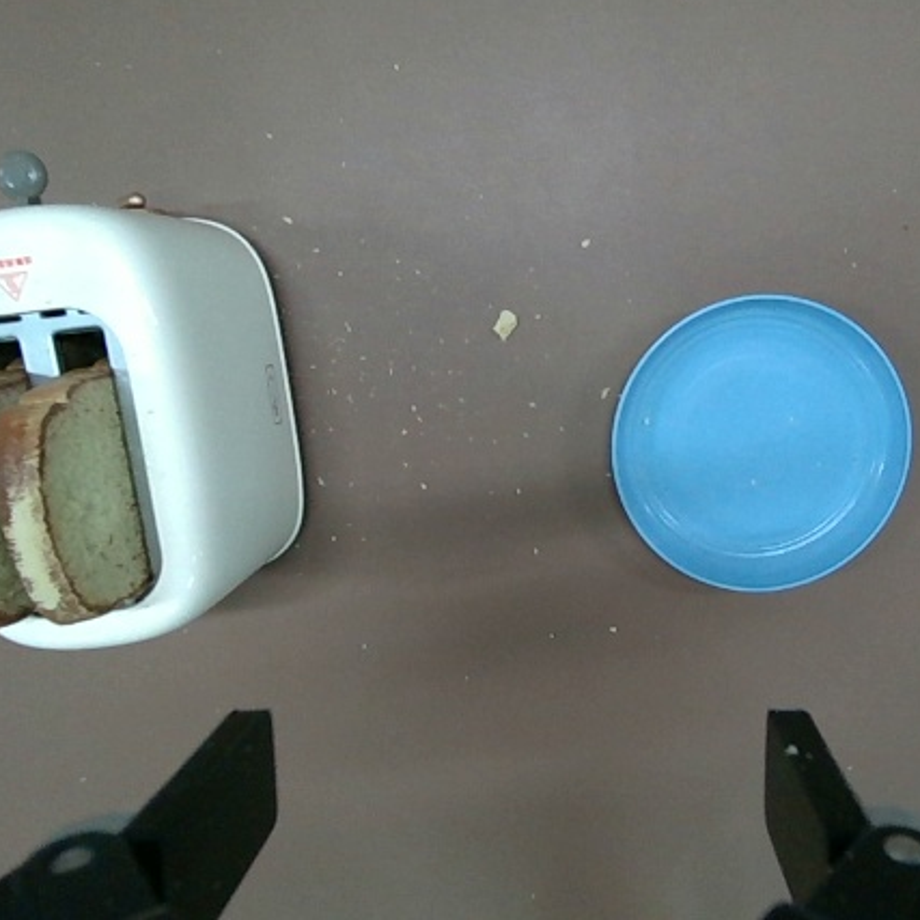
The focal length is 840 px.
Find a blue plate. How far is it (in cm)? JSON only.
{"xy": [763, 434], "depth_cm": 56.8}
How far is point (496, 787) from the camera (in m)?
0.605
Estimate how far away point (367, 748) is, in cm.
60.0
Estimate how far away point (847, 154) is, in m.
0.548
